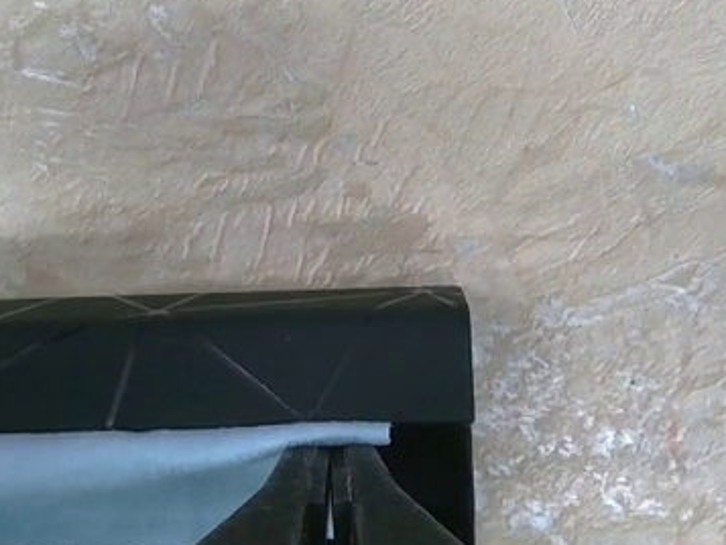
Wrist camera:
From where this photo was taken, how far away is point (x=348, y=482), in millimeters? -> 108 millimetres.
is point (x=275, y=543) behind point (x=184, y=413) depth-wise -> Nope.
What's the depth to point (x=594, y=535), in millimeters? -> 164 millimetres.
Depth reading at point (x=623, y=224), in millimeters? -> 153 millimetres.
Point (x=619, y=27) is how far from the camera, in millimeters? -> 147 millimetres.
